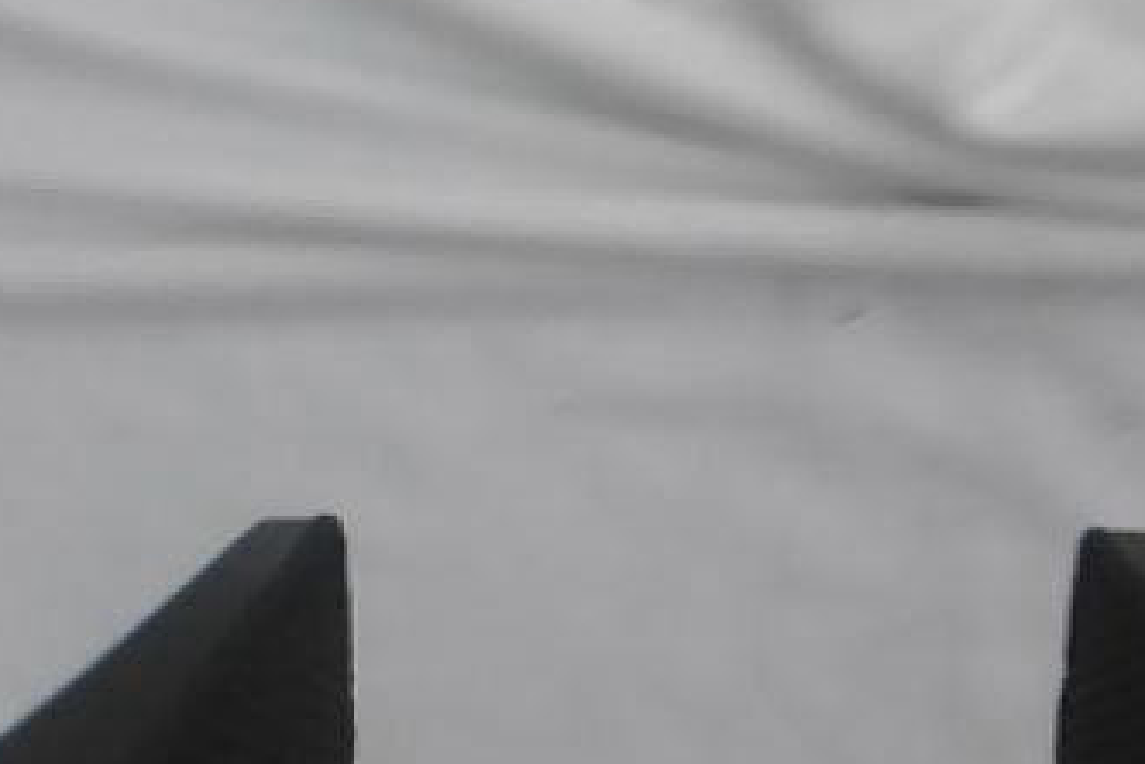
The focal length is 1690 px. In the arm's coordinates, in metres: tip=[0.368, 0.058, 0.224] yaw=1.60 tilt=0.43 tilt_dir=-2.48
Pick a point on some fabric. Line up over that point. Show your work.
Fabric: pixel (558, 22)
Spot straight below the gripper: (935, 392)
Error right in the picture ≈ -0.062 m
Error up in the picture ≈ 0.057 m
Picture right, in the arm's axes = (cos(yaw), sin(yaw)) = (cos(1.60), sin(1.60)) = (-0.029, 1.000)
Picture up, in the arm's axes = (-sin(yaw), cos(yaw)) = (-1.000, -0.029)
Move = error right × picture right + error up × picture up = -0.062 × (-0.029, 1.000) + 0.057 × (-1.000, -0.029) = (-0.055, -0.064) m
Goal = tip + move = (0.368, 0.058) + (-0.055, -0.064) = (0.313, -0.006) m
Distance to move = √((-0.055)² + (-0.064)²) = 0.084 m
Lined up already (within 0.02 m)? 0.084 ≥ 0.02, so no
